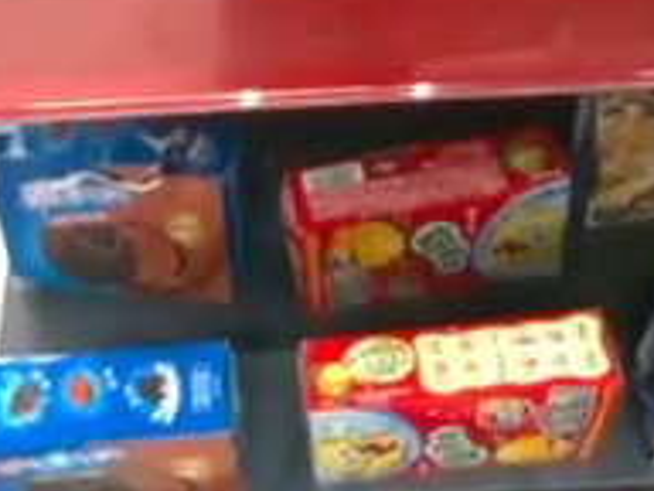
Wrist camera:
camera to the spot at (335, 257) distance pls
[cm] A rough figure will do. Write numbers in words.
sixty-three centimetres
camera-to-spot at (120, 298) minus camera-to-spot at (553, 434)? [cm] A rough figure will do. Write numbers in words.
nine centimetres
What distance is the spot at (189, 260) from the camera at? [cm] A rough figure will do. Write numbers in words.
sixty-six centimetres
